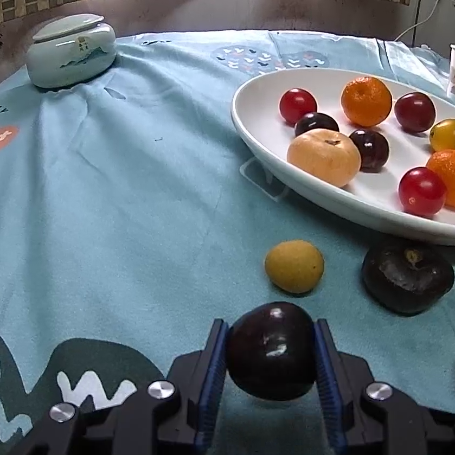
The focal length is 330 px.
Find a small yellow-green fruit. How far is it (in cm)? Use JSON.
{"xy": [294, 265], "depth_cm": 15.3}
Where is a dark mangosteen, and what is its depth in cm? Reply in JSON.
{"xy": [408, 275], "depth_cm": 15.0}
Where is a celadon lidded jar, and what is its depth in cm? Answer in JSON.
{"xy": [72, 51], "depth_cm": 32.0}
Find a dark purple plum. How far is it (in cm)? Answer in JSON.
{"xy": [270, 358], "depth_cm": 10.3}
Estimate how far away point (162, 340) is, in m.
0.137
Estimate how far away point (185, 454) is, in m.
0.065
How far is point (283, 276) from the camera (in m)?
0.154
